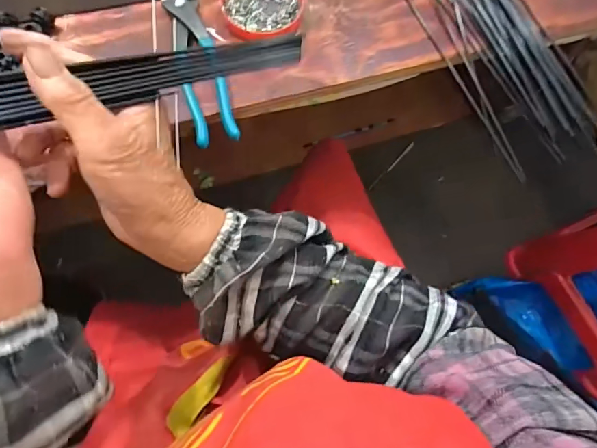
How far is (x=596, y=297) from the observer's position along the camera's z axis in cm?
111.1

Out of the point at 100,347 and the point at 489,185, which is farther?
the point at 489,185

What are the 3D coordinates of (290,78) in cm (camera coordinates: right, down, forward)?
(-0.7, -13.9, 39.3)

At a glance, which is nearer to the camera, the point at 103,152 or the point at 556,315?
the point at 103,152

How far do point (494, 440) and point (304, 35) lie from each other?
36.7 centimetres

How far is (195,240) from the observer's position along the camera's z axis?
0.866ft

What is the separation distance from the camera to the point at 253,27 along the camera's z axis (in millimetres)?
402

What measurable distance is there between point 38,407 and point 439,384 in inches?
8.19

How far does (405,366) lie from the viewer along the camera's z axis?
27.9 cm

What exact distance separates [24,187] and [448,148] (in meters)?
1.215

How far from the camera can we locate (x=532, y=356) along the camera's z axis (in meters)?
1.108

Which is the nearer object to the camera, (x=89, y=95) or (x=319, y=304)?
(x=89, y=95)

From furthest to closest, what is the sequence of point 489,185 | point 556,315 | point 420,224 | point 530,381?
point 420,224 → point 489,185 → point 556,315 → point 530,381

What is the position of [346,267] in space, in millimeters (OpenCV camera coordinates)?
(34, 30, 297)

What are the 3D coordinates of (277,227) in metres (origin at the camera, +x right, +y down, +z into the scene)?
(-0.013, 0.001, 0.275)

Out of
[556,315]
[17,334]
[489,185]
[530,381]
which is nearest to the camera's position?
[17,334]

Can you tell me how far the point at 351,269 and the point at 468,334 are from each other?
0.291ft

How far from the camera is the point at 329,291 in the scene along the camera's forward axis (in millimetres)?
285

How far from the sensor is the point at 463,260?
1.397 metres

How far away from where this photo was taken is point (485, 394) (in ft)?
0.747

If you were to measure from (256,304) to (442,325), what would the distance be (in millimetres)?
125

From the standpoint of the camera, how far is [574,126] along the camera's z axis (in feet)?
1.279

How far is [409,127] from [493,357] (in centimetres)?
114.5
